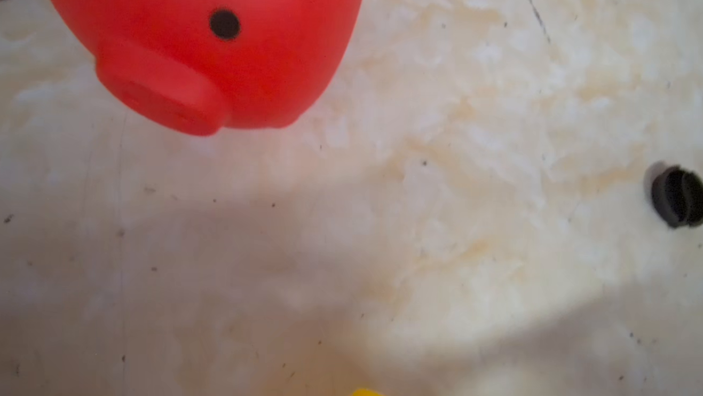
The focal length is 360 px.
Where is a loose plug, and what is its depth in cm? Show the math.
Location: (680, 197)
Edge pixels: (675, 166), (683, 226)
Apparent size = √((683 - 675)² + (226 - 166)²) = 61 px
Physical size ≈ 3.4 cm
Depth = focal length · physical size / apparent size = 360 · 3.4 / 61 = 20.1 cm
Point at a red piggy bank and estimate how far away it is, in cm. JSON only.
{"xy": [196, 15], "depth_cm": 9.4}
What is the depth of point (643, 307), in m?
0.199
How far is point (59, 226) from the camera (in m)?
0.150
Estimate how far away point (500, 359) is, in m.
0.177
